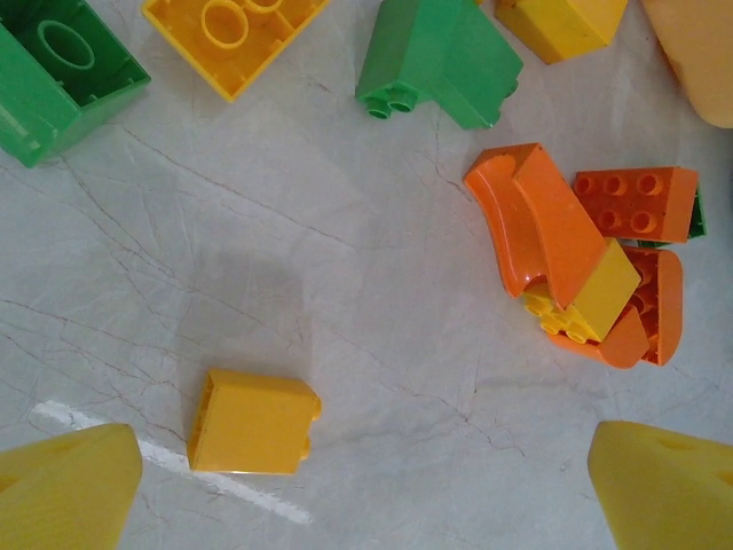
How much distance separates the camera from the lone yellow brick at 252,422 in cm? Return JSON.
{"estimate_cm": 15.5}
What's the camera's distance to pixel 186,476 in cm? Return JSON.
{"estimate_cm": 16.3}
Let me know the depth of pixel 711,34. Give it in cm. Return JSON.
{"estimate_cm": 21.2}
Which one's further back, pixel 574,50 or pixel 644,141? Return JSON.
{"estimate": "pixel 644,141"}
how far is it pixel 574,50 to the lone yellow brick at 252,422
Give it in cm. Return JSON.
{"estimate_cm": 19.9}
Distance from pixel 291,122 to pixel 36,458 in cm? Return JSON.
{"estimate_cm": 12.5}
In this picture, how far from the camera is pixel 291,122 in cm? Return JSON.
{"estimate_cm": 16.0}
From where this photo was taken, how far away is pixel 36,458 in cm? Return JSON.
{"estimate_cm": 7.3}
